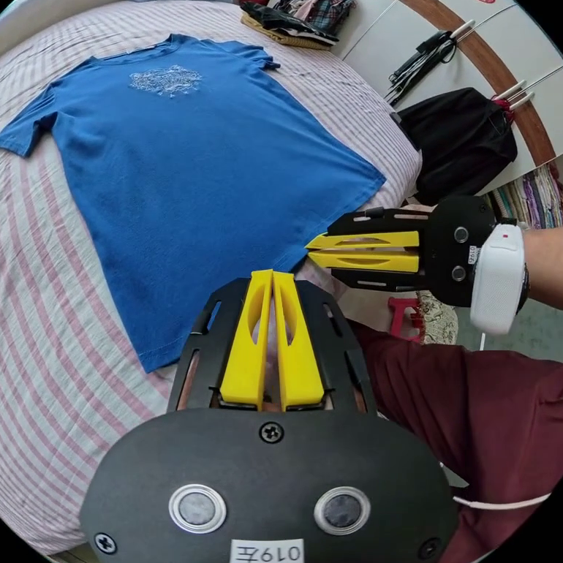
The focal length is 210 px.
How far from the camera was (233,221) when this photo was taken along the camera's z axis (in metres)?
0.295

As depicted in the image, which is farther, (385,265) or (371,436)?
(385,265)

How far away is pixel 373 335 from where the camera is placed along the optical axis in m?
0.621

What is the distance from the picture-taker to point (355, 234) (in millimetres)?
244

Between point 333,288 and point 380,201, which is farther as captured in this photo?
point 380,201

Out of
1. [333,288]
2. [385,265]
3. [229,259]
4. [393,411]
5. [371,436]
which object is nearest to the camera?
[371,436]

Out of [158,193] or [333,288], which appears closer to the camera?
[158,193]

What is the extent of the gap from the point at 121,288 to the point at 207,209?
16.7cm

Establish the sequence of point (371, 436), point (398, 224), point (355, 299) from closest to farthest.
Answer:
point (371, 436)
point (398, 224)
point (355, 299)

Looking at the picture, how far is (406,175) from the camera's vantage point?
617 mm

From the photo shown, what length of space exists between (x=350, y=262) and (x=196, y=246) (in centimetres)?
21.3

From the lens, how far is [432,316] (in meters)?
1.158

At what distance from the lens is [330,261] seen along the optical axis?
11.46 inches

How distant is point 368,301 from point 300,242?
1.335 metres

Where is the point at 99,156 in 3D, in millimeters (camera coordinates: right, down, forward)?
(-297, -204, 210)

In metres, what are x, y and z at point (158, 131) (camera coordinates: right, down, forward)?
(-0.210, -0.261, 0.255)

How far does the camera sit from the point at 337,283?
364mm

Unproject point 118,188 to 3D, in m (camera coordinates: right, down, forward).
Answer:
(-0.242, -0.138, 0.223)

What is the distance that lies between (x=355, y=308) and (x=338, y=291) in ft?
3.829

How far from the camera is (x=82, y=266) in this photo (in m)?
0.193

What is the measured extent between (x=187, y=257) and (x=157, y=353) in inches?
5.26

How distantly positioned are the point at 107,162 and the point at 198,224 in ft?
0.647

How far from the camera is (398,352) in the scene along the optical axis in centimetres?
49.2
